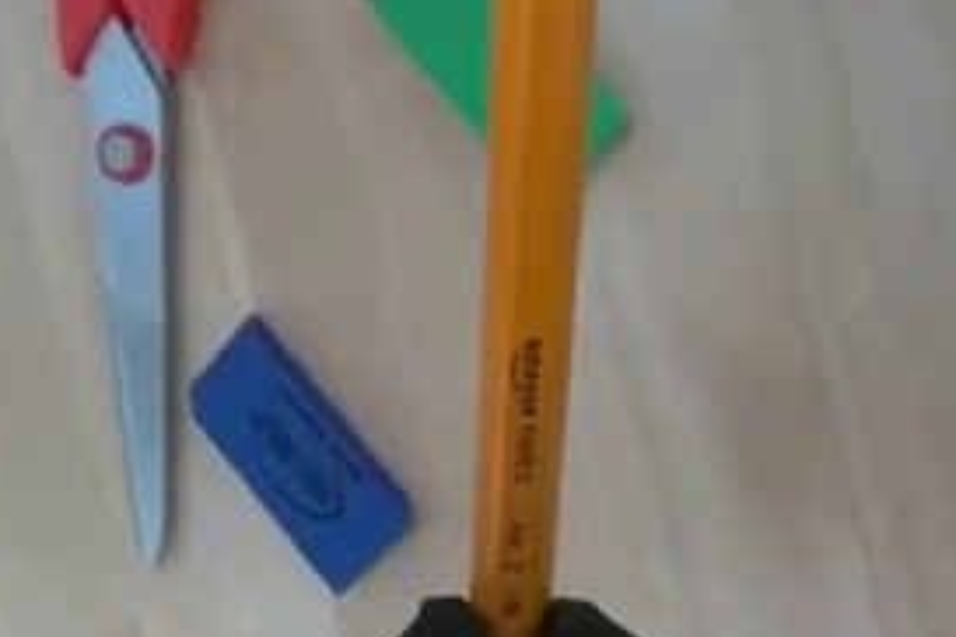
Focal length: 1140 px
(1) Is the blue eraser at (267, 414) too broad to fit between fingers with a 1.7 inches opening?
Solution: No
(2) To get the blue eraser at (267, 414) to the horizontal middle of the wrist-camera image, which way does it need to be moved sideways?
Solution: Right
